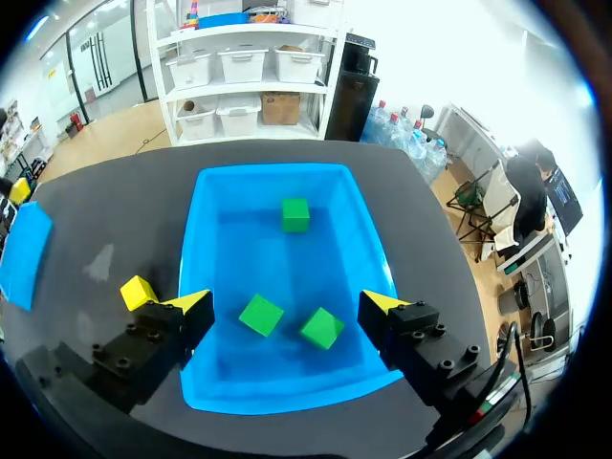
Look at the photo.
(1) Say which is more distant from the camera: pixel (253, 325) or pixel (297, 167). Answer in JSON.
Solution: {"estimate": "pixel (297, 167)"}
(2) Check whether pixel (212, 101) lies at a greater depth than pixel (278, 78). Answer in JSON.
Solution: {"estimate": true}
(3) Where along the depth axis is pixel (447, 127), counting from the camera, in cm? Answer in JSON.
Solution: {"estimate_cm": 157.3}
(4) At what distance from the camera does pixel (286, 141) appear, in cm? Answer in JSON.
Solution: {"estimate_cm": 36.5}
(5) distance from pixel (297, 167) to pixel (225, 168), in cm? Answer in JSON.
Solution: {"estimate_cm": 8.0}
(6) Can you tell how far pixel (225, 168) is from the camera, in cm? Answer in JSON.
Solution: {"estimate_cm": 20.6}
